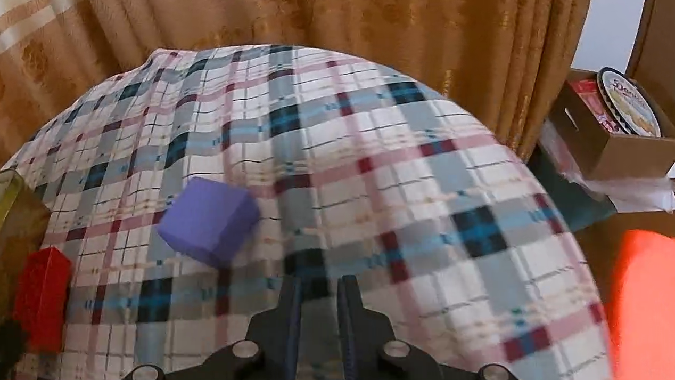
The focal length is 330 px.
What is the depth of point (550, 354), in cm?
9.2
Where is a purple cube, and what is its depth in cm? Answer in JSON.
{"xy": [208, 220], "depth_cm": 15.0}
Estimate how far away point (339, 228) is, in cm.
15.2
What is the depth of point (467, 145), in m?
0.16
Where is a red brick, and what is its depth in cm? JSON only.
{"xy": [42, 300], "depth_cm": 12.8}
